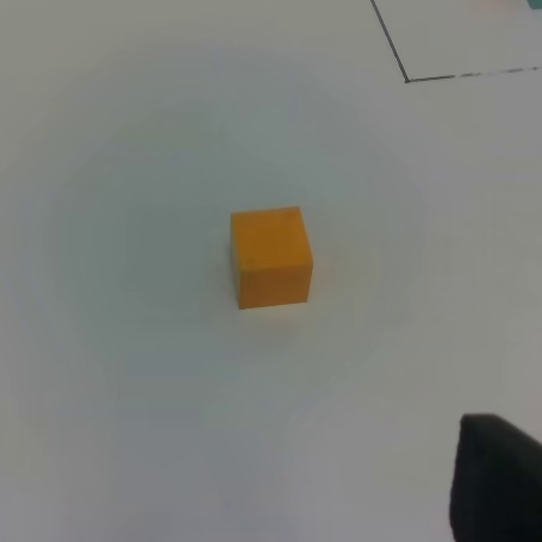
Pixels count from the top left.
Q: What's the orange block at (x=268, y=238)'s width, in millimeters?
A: roughly 41 millimeters
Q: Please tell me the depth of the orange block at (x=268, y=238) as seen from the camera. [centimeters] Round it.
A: Roughly 39 centimeters from the viewpoint.
